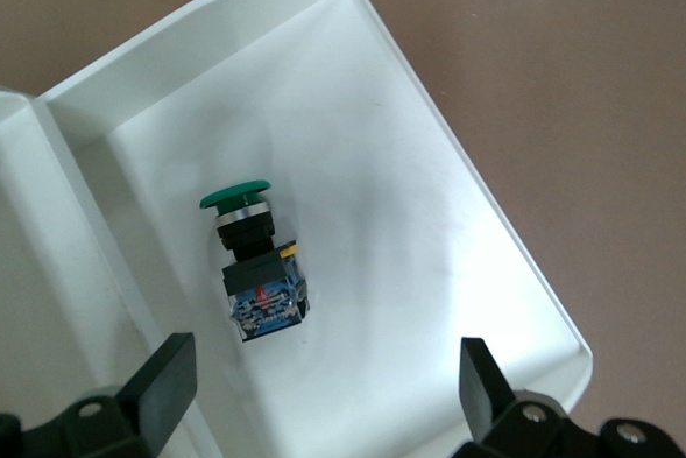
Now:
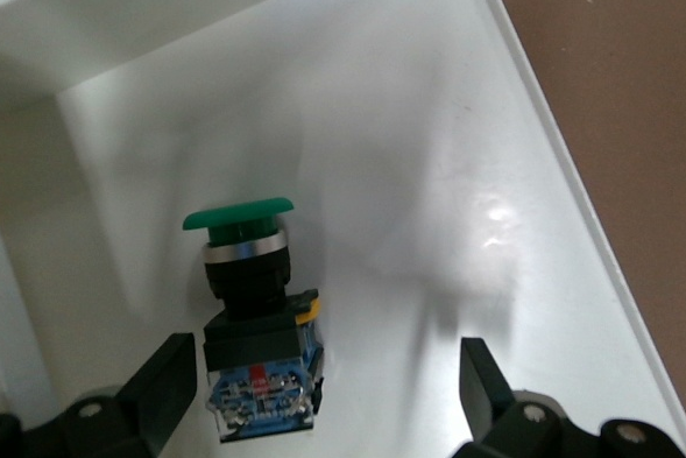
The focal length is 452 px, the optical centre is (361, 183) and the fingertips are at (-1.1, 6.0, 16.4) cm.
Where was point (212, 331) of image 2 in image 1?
[227, 270]
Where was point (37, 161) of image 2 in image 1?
[99, 181]
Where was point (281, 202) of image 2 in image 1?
[261, 182]
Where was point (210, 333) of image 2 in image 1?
[226, 272]
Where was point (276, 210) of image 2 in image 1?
[259, 187]
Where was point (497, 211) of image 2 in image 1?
[407, 170]
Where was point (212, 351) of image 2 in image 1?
[229, 283]
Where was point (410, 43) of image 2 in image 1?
[334, 68]
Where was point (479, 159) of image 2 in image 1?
[390, 136]
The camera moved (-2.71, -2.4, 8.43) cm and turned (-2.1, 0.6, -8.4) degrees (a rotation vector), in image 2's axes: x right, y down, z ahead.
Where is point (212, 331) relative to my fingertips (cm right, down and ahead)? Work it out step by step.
In image 1: (227, 270)
Lens distortion: small
Corrected for the turn = (227, 270) rotated by (2.1, -0.6, 8.4) degrees = (213, 233)
Shift in y = 233 - 331 = -98 px
Pixels from centre = 233 - 183 = 50 px
Depth = (focal length × move down - pixels from centre × move ahead) / shift = (452 × (-2.4) - 50 × 8.43) / (-98) = (-1084.8 - 421.5) / (-98) = -1506.3 / (-98) = 15.4 cm
Right of the camera = (x - centre x) × depth / focal length = (212 - 361) × 15.4 / 452 = -5.1 cm
Down from the camera = (y - centre y) × depth / focal length = (331 - 183) × 15.4 / 452 = 5.0 cm
From the fingertips = (right, down, depth) - fingertips = (-5.1, 5.0, 15.4) - (-1.1, 6.0, 16.4) = (-4.0, -1.0, -1.0) cm
Would closing now pinch that exact spot? maybe
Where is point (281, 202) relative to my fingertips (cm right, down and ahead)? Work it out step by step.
In image 1: (261, 182)
Lens distortion: small
Corrected for the turn = (261, 182) rotated by (2.1, -0.6, 8.4) degrees = (258, 150)
Shift in y = 150 - 202 = -52 px
Pixels from centre = 150 - 183 = -33 px
Depth = (focal length × move down - pixels from centre × move ahead) / shift = (452 × (-2.4) - (-33) × 8.43) / (-52) = (-1084.8 - (-278.19)) / (-52) = -806.61 / (-52) = 15.5 cm
Right of the camera = (x - centre x) × depth / focal length = (281 - 361) × 15.5 / 452 = -2.7 cm
Down from the camera = (y - centre y) × depth / focal length = (202 - 183) × 15.5 / 452 = 0.7 cm
From the fingertips = (right, down, depth) - fingertips = (-2.7, 0.7, 15.5) - (-1.1, 6.0, 16.4) = (-1.6, -5.3, -0.9) cm
Would closing now pinch that exact spot? no
